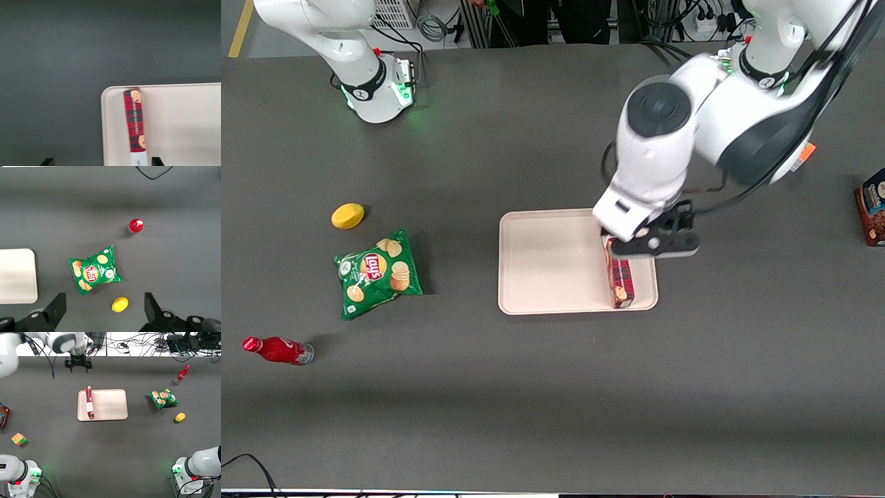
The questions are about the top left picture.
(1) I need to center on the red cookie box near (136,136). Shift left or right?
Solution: Right.
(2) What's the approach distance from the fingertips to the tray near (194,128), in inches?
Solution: 10.4 inches.
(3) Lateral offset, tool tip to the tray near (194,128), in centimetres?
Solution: 22.5 centimetres to the right.
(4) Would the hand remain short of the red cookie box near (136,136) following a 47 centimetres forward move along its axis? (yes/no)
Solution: No.
